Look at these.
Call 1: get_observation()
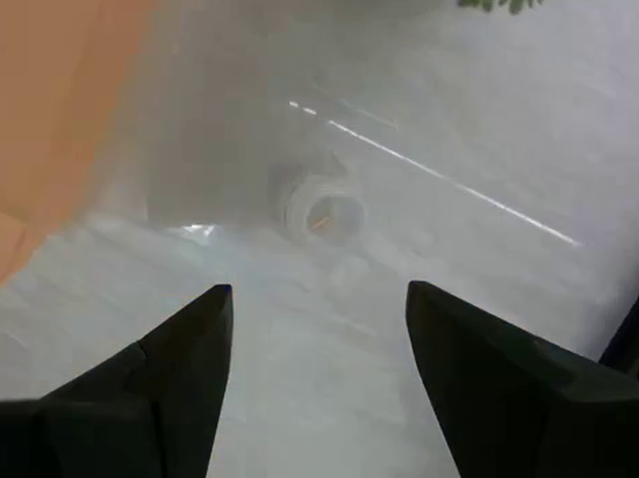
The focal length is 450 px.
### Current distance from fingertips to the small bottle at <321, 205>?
around 11.5cm

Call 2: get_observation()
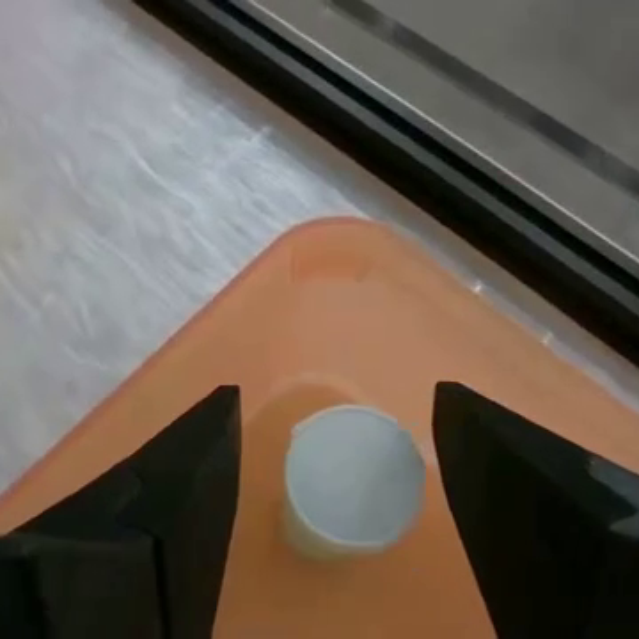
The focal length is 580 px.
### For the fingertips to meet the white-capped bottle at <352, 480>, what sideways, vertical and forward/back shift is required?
right 0.0cm, down 1.2cm, back 0.4cm

